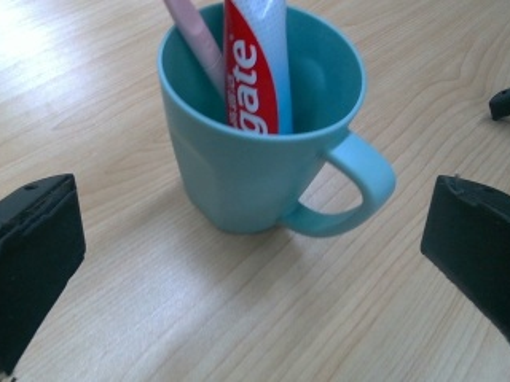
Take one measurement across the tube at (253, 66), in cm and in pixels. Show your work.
Physical size ≈ 2.7 cm
Endpoints: (225, 68), (289, 65)
Size in the image = √((289 − 225)² + (68 − 65)²) = 64 px
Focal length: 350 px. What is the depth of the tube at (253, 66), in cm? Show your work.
Distance = focal length × physical size ÷ size in the image = 350 × 2.7 ÷ 64 = 14.8 cm
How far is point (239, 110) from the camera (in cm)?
15.4
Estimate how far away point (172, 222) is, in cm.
21.3
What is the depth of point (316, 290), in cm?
19.7
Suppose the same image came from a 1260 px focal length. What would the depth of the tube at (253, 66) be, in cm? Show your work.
Distance = focal length × physical size ÷ size in the image = 1260 × 2.7 ÷ 64 = 53.2 cm
